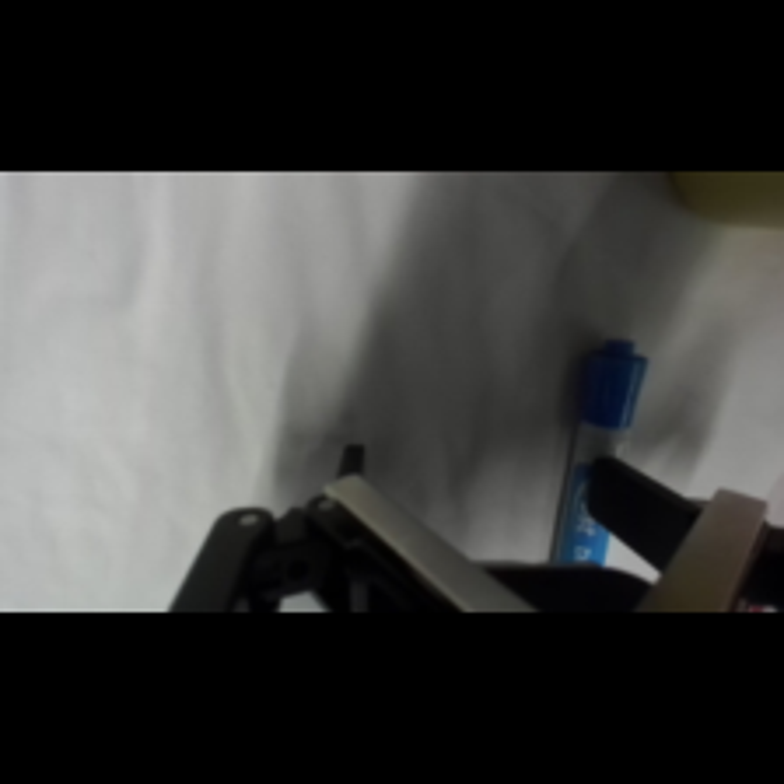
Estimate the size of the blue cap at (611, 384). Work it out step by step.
Actual size ≈ 3.0 cm
Edges: (600, 423), (624, 339)
Apparent size = sqrt((624 - 600)^2 + (423 - 339)^2) = 87 px
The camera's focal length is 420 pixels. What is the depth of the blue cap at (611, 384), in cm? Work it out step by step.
Distance = focal length * actual size / apparent size = 420 * 3.0 / 87 = 14.5 cm
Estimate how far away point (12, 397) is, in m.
0.160
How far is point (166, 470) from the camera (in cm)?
16.7
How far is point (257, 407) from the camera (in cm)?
16.0
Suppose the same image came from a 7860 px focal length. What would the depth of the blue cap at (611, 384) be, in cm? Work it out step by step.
Distance = focal length * actual size / apparent size = 7860 * 3.0 / 87 = 271.0 cm
